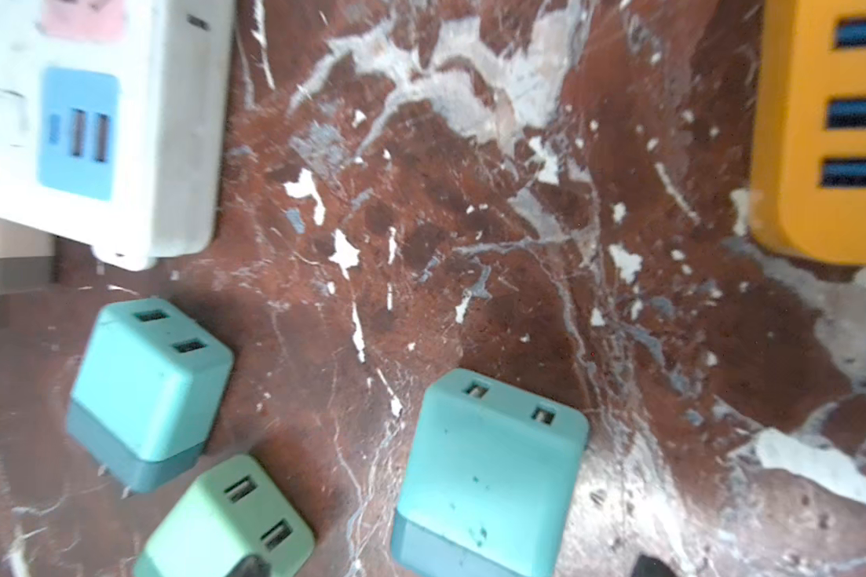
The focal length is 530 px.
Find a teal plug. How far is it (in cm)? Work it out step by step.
Location: (496, 453)
Endpoints: (404, 474), (566, 515)
Span in the image = sqrt((566 - 404)^2 + (515 - 474)^2) = 167 px
Actual span ≈ 4.0 cm
Distance from the camera = focal length * actual span / span in the image = 530 * 4.0 / 167 = 12.7 cm
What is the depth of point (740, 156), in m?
0.124
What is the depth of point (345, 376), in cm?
17.0
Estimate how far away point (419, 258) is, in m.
0.156
